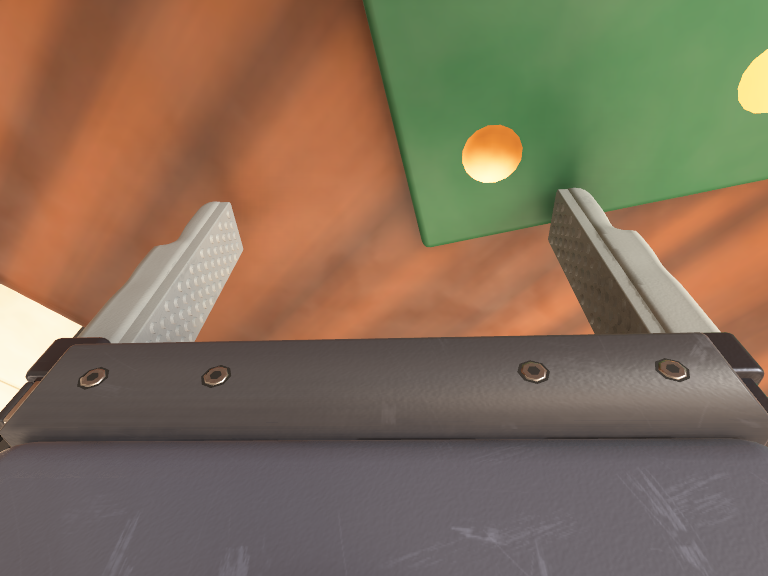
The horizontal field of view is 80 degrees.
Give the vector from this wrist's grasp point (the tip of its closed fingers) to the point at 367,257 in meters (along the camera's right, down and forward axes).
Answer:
(-0.009, 0.011, 0.024)

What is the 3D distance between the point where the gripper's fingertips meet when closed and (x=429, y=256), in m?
0.030

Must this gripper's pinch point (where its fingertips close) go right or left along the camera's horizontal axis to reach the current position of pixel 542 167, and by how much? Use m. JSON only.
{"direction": "right", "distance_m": 0.051}

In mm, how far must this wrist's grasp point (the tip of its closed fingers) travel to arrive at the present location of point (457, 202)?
25

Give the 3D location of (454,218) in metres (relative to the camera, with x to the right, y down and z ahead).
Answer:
(0.026, -0.025, 0.168)

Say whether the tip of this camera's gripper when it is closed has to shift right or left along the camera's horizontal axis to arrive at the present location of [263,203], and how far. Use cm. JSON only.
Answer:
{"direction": "left", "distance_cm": 4.8}

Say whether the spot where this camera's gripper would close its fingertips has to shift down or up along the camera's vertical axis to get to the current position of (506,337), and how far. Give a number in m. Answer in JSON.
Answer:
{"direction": "down", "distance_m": 0.032}

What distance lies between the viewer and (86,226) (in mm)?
183

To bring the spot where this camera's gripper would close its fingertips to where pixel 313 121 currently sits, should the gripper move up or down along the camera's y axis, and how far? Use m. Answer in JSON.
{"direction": "up", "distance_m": 0.033}

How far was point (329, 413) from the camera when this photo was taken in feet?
0.219

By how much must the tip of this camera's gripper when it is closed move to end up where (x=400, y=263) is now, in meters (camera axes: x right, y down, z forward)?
(0.004, 0.014, 0.025)

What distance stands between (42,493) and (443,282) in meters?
0.153

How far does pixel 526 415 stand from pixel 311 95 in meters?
0.126

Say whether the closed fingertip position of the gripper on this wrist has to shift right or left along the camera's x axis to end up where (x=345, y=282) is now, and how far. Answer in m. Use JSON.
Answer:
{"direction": "left", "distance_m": 0.019}

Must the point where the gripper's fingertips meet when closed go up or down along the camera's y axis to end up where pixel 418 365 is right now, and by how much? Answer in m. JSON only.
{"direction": "down", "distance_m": 0.036}

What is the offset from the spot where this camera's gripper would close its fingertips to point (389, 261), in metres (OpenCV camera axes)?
(0.000, 0.013, 0.025)

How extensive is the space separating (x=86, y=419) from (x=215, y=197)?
11.9 cm

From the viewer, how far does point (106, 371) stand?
7.6 cm

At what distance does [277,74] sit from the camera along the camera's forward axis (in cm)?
14.6

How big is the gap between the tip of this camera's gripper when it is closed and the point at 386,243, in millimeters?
21
